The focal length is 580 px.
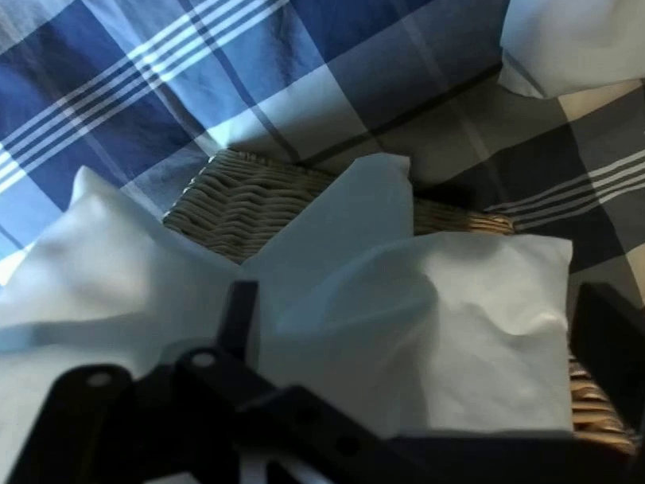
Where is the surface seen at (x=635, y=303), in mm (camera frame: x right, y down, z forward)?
(324, 64, 616)

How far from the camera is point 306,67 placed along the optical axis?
0.522 metres

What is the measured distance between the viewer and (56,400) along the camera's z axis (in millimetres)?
101

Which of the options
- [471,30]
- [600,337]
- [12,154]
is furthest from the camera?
[12,154]

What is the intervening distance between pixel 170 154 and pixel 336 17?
20.9cm

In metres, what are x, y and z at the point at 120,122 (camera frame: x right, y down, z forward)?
(-0.197, -0.117, 0.562)

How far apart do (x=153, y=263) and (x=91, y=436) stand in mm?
117

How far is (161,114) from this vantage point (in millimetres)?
558

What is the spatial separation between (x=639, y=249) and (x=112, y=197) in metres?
0.537

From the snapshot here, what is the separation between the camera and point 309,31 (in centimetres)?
50.7

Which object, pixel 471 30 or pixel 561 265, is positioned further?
pixel 471 30

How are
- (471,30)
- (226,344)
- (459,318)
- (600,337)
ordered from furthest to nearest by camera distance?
(471,30), (459,318), (600,337), (226,344)

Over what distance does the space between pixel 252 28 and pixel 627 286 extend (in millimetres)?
451

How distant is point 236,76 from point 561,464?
1.615ft

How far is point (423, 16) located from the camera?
49.2 centimetres

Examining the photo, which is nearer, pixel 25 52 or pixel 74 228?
pixel 74 228

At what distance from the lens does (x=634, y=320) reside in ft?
0.441

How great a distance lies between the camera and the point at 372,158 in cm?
40.1

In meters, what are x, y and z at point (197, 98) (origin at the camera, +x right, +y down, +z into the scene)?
(-0.118, -0.135, 0.546)

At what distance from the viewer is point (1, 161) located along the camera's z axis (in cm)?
58.7

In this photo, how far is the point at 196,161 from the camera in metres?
0.580

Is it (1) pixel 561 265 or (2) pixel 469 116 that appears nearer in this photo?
(1) pixel 561 265

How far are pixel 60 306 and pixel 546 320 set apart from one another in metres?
0.239
